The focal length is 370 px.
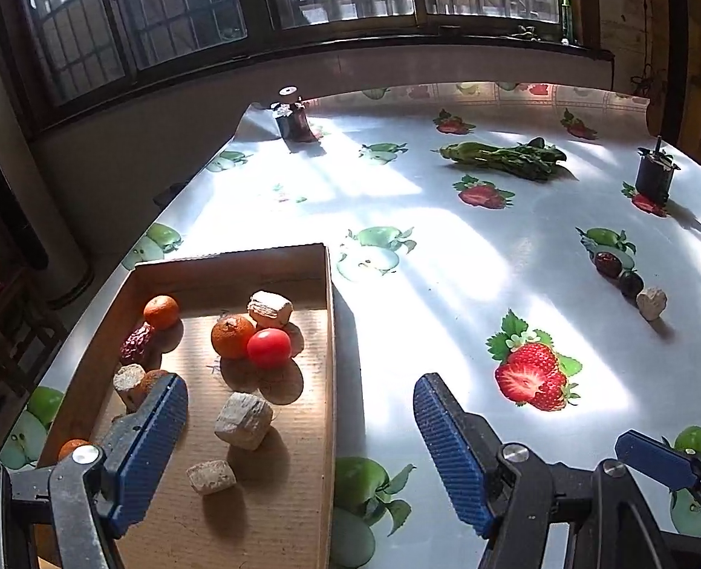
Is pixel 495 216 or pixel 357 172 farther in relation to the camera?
pixel 357 172

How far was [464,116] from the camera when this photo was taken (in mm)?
633

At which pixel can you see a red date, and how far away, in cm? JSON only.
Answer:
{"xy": [136, 342], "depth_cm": 26.6}

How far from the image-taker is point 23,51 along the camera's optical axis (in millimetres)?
1048

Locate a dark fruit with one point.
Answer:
(631, 284)

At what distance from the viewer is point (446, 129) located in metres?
0.610

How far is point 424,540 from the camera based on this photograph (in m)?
0.171

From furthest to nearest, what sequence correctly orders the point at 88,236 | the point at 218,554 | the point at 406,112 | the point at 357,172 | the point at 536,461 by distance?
the point at 88,236, the point at 406,112, the point at 357,172, the point at 218,554, the point at 536,461

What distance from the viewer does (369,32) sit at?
3.763 feet

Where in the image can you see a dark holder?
(655, 178)

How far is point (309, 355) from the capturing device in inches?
10.98

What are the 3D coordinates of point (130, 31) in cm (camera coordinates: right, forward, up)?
(-94.7, 116.9, 115.5)

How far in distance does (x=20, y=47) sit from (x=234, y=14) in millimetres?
1210

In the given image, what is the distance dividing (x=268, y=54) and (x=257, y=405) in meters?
1.309

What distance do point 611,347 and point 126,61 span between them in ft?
6.027

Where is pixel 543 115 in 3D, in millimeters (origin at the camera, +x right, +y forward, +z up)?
(386, 601, 320)

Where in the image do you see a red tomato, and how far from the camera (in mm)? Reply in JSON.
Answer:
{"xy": [270, 347], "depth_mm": 258}

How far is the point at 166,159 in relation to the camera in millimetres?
1428

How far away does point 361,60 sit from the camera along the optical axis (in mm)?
1136

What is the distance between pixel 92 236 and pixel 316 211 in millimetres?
1903

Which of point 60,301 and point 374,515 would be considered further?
point 60,301

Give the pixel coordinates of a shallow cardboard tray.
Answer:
(326,356)
